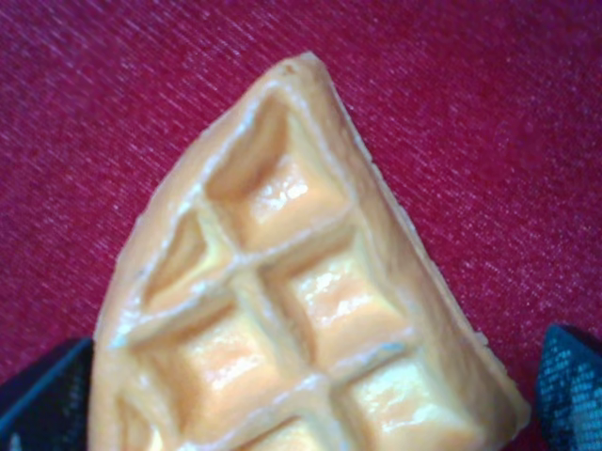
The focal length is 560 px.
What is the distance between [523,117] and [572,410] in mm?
62

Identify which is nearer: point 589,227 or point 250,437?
point 250,437

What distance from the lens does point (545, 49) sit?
12.7cm

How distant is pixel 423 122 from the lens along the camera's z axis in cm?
12.6

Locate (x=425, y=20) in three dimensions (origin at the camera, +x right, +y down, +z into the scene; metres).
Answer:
(0.028, -0.046, 0.126)

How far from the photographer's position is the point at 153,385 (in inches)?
3.60

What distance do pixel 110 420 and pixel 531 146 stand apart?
0.333ft

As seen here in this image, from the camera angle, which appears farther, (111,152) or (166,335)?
(111,152)

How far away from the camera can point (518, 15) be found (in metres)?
0.13

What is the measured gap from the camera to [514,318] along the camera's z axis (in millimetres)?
126

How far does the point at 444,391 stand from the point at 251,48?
0.08m

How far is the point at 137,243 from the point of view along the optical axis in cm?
9.6

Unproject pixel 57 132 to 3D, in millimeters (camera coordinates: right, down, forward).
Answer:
(-52, -21, 124)

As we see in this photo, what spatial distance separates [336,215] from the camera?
9.3cm

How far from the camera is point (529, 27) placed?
0.13 meters

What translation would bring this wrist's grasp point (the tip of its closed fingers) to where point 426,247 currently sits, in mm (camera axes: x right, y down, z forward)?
(24, -27, 6)

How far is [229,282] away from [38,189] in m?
0.06

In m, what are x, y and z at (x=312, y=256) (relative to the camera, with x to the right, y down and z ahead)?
(0.002, 0.005, 0.095)

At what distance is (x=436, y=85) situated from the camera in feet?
0.41

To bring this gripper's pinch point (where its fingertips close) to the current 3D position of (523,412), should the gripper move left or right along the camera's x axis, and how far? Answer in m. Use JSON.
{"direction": "right", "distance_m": 0.037}

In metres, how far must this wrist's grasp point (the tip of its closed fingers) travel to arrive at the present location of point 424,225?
0.04

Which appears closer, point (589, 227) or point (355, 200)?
point (355, 200)
